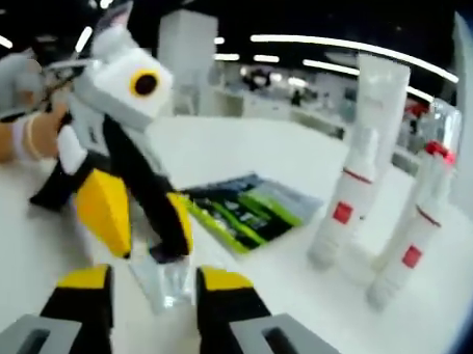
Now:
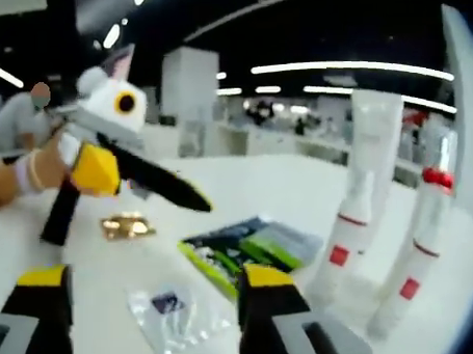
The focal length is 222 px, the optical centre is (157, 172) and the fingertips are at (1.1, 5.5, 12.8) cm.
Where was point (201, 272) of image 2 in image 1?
[199, 222]
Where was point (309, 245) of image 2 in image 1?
[307, 205]
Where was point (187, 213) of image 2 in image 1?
[184, 166]
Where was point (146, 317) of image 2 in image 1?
[142, 267]
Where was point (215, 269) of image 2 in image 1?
[214, 220]
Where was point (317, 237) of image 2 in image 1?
[315, 198]
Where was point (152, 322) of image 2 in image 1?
[149, 273]
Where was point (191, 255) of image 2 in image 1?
[189, 206]
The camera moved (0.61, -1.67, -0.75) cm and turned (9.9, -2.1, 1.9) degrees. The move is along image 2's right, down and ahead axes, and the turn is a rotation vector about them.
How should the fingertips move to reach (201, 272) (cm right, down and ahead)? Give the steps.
Same point in image 1: (199, 222)
Lens distortion: too large to triangulate
Depth ~ 19.2 cm
Right of the camera ~ 4.2 cm
Down from the camera ~ 9.5 cm
Offset = (right, down, depth) - fingertips = (4.2, 9.5, 19.2) - (1.1, 5.5, 12.8) = (3.1, 4.0, 6.4) cm
Would closing now pinch that exact spot? no
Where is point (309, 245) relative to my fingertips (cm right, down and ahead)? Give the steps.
Same point in image 1: (307, 205)
Lens distortion: too large to triangulate
Depth ~ 21.6 cm
Right of the camera ~ 18.8 cm
Down from the camera ~ 9.1 cm
Offset = (right, down, depth) - fingertips = (18.8, 9.1, 21.6) - (1.1, 5.5, 12.8) = (17.7, 3.6, 8.8) cm
Would closing now pinch that exact spot? no
